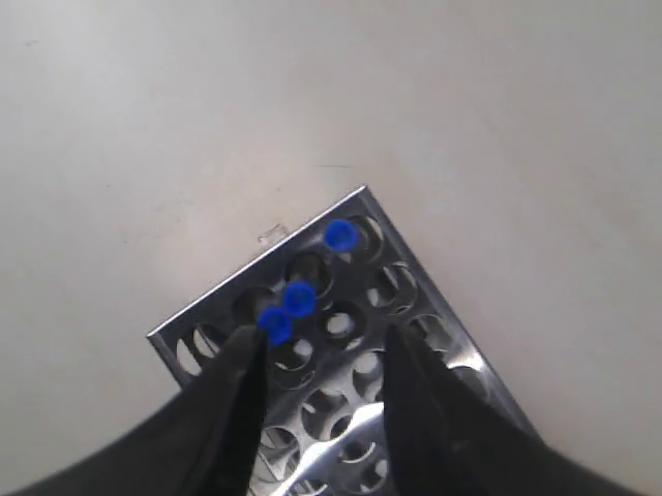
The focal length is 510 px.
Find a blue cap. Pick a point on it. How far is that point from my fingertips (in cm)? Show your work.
Where the fingertips would meet: at (327, 362), depth ≈ 12.0 cm
Blue cap: at (297, 293), depth ≈ 17.7 cm
Ahead = object depth − fingertip depth = 17.7 − 12.0 = 5.7 cm
Right of the fingertips ≈ -1.1 cm
Down from the fingertips ≈ -0.9 cm
Distance = √(ahead² + right² + down²) = √(5.7² + (-1.1)² + (-0.9)²) = 5.9 cm
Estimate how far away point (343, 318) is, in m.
0.216
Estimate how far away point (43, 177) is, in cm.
29.4
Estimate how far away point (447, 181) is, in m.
0.312
